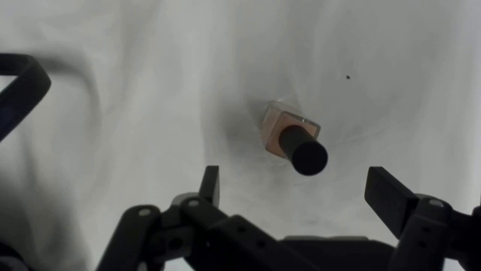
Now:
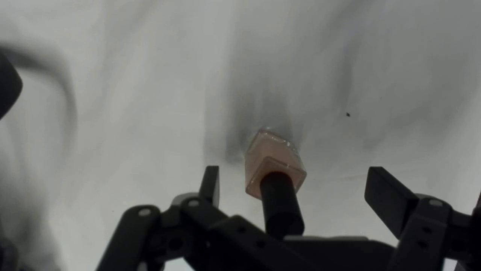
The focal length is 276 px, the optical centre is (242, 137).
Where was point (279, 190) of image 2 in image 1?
[298, 134]
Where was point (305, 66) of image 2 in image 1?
[302, 37]
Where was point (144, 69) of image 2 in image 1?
[159, 59]
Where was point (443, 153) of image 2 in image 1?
[441, 102]
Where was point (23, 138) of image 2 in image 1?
[52, 140]
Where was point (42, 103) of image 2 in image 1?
[69, 103]
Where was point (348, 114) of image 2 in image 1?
[347, 77]
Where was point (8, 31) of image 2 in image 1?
[37, 40]
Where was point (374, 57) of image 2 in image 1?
[361, 21]
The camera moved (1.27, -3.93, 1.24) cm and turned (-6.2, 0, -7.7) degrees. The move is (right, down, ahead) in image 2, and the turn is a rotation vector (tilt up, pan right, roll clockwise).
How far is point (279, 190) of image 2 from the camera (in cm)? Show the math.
In image 1: (298, 134)
Lens distortion: small
With the camera's turn undone = (298, 134) rotated by (6.2, 0, 7.7) degrees = (300, 112)
Disparity in y = 112 - 190 = -78 px
Pixels from centre = 112 - 137 = -25 px
Depth = (focal length * move down - pixels from centre * move ahead) / disparity = (276 * (-3.93) - (-25) * 1.24) / (-78) = (-1084.68 - (-31)) / (-78) = -1053.68 / (-78) = 13.5 cm
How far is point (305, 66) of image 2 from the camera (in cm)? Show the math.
In image 1: (302, 37)
Lens distortion: small
With the camera's turn undone = (302, 37) rotated by (6.2, 0, 7.7) degrees = (320, 11)
Disparity in y = 11 - 66 = -55 px
Pixels from centre = 11 - 137 = -126 px
Depth = (focal length * move down - pixels from centre * move ahead) / disparity = (276 * (-3.93) - (-126) * 1.24) / (-55) = (-1084.68 - (-156.24)) / (-55) = -928.44 / (-55) = 16.9 cm
